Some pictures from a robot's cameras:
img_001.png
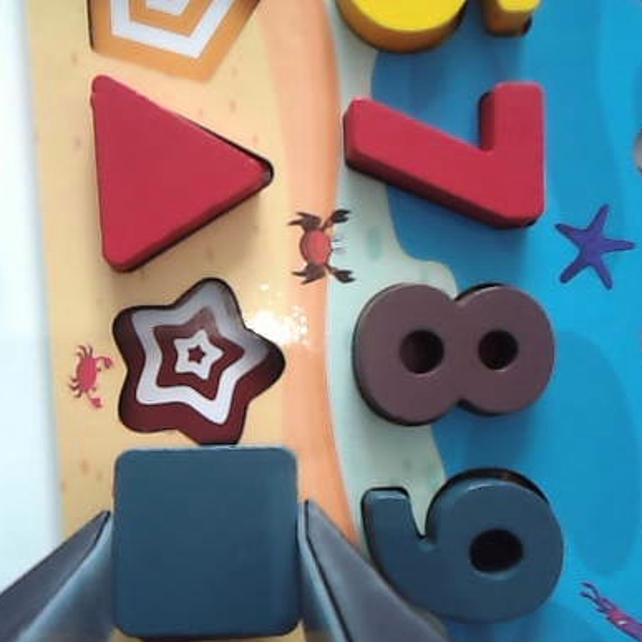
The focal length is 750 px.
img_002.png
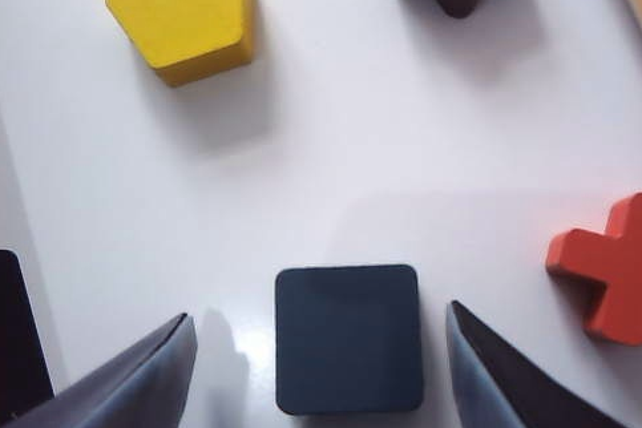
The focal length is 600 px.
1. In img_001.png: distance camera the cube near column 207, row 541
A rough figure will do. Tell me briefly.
Maybe 5 in.
